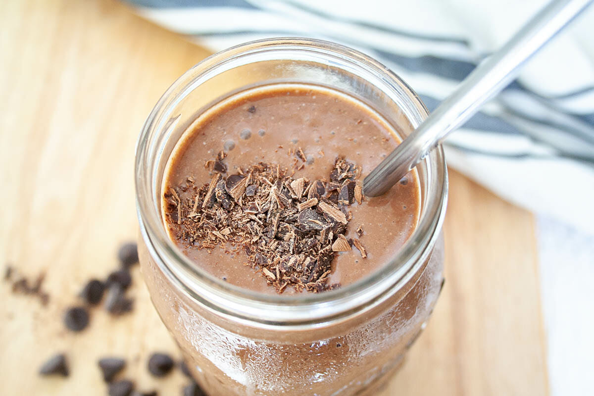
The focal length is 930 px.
Any idea how wide the chocolate smoothie at 285,191 is? Answer in cm. Round it. Tell me briefly. -> Maybe 6cm.
Tell me the width of the jar rim in the real world. Answer in cm. Round it. Tell me briefly. -> Close to 7cm.
Estimate depth: the chocolate smoothie at 285,191. Answer in cm. Round it. Tell me briefly. -> 23cm.
I'd like the distance from the camera to the jar rim. Answer in cm. Round it. Tell me briefly. -> Roughly 20cm from the viewpoint.
